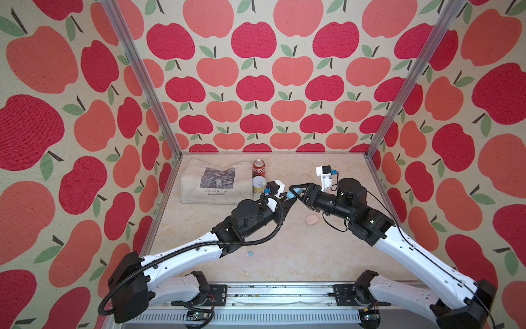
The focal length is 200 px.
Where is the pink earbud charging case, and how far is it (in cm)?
(311, 220), 92.8 cm
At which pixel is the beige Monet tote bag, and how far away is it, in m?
(202, 182), 0.993 m
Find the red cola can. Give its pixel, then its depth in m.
(259, 169), 1.030 m
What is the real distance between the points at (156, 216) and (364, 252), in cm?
100.1
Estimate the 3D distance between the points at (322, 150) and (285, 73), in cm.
54.8
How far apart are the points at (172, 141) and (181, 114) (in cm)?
19.8
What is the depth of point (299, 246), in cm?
87.7
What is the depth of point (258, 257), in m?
0.848
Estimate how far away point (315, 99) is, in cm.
102.1
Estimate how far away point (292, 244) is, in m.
0.884
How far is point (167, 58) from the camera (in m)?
0.871
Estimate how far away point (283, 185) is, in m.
0.584
